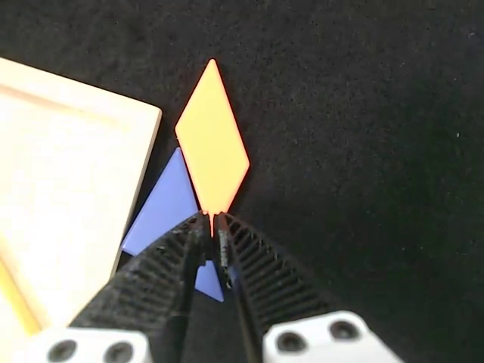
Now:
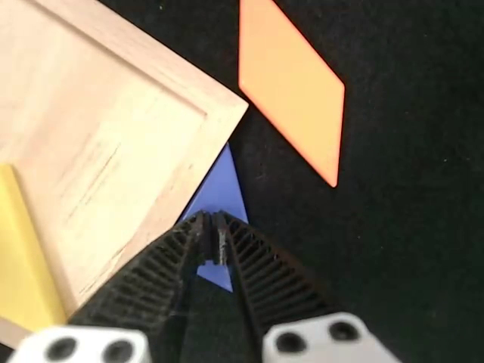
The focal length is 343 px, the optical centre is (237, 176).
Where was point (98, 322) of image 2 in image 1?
on the gripper
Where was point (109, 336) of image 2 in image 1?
on the gripper
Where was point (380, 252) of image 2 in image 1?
hidden
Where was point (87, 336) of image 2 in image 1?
on the gripper
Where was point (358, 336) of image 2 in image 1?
on the gripper
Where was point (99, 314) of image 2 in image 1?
on the gripper
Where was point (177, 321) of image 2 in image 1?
on the gripper
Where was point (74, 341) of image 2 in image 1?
on the gripper
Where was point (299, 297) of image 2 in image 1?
on the gripper
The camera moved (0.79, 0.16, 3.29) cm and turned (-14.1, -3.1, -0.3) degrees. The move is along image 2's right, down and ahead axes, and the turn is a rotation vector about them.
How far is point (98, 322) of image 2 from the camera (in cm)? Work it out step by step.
Match in image 1: it moves with the camera, so can't triangulate
Estimated depth ≈ 8.0 cm
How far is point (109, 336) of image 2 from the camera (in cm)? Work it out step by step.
Match in image 1: it moves with the camera, so can't triangulate
Estimated depth ≈ 7.4 cm
